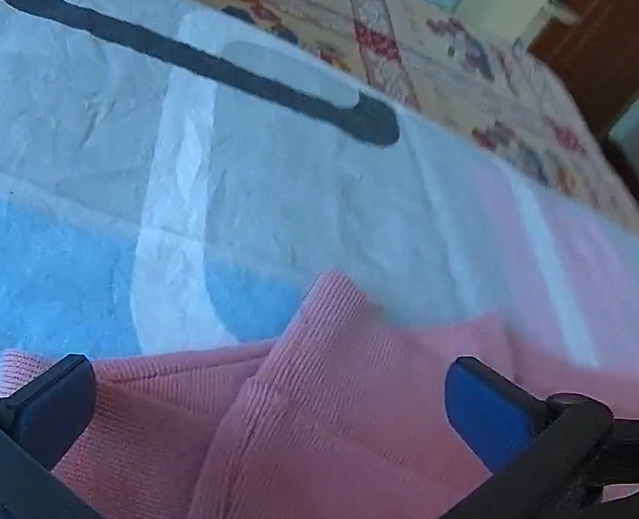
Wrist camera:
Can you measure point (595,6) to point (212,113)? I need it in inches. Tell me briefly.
Close to 119.8 inches.

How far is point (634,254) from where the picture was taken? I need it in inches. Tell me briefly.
16.2 inches, roughly.

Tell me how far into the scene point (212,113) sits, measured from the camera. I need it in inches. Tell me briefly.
Looks like 10.0 inches.

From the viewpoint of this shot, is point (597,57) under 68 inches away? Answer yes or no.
no

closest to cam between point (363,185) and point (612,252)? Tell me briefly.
Point (363,185) is the nearer one.

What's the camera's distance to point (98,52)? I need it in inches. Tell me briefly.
About 9.4 inches.

